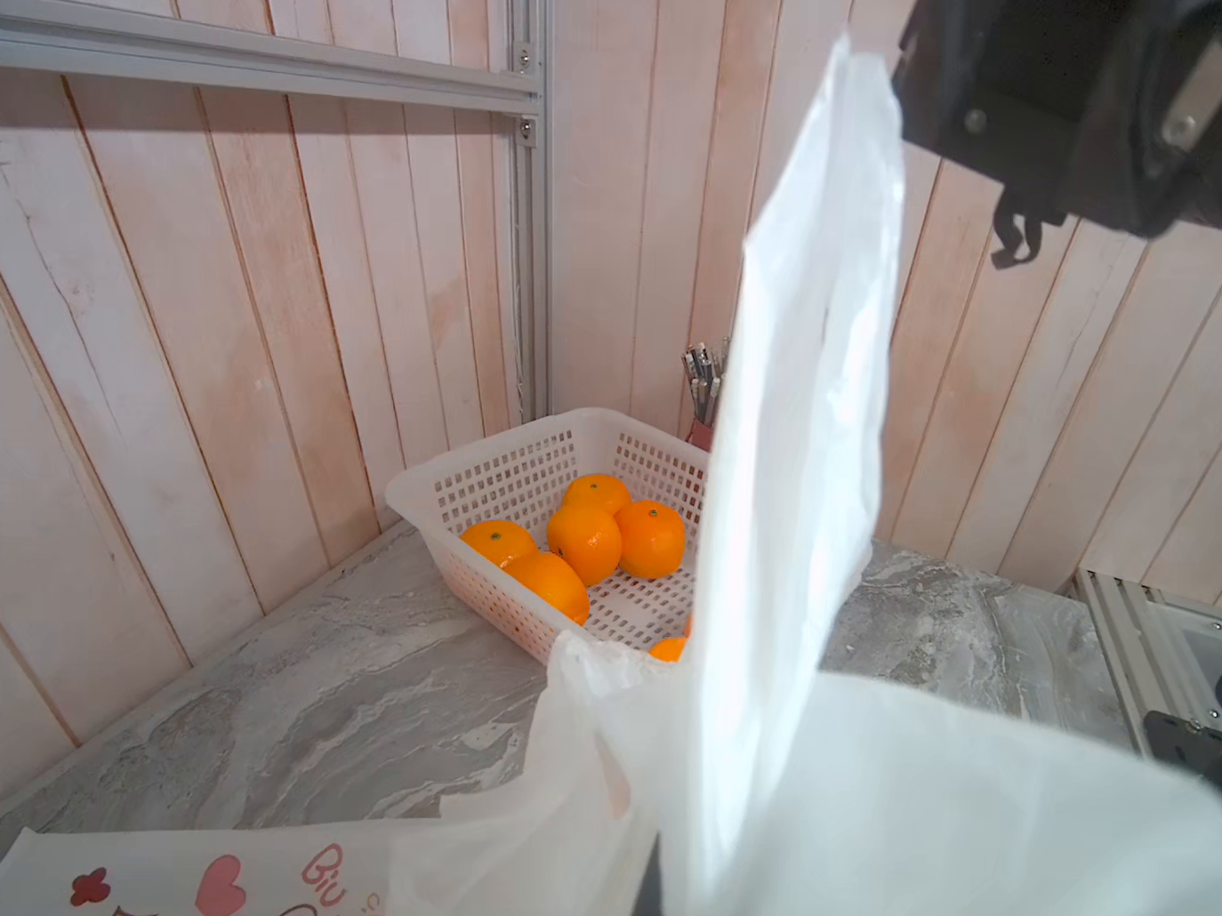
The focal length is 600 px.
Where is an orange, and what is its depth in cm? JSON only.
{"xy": [652, 527], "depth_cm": 56.0}
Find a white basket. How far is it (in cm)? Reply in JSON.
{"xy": [503, 475], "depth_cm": 56.7}
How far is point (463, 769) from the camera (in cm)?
41.1
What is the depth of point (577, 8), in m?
0.617
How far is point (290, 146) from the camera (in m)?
0.455
